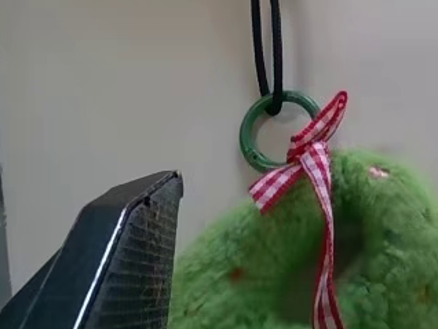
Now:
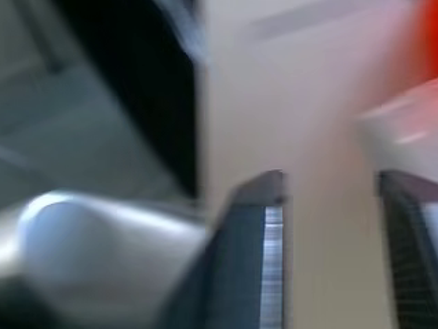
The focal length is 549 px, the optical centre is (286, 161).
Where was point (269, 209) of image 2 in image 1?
on the gripper
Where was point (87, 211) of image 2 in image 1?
out of view
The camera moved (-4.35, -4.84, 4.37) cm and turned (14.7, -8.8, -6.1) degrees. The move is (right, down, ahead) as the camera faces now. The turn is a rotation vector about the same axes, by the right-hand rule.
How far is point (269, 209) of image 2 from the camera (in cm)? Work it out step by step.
In image 1: it moves with the camera, so can't triangulate
Estimated depth ≈ 7.9 cm
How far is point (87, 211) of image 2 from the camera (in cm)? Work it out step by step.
In image 1: out of view, so can't triangulate
Estimated depth ≈ 34.3 cm
